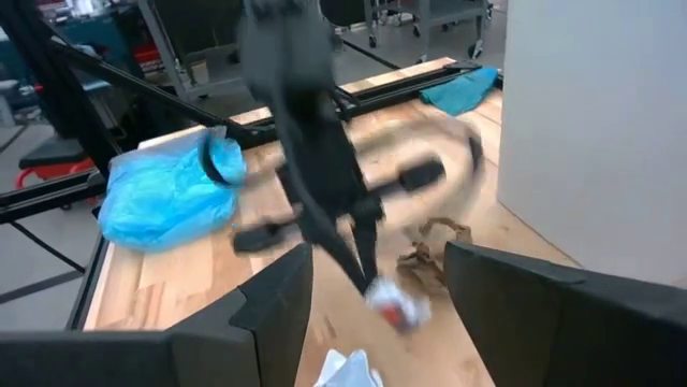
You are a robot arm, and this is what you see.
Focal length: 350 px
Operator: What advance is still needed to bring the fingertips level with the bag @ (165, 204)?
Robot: 32.7 cm
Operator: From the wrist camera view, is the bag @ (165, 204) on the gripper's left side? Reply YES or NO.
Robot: YES
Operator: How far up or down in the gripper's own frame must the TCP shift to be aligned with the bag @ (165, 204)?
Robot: 11.6 cm down
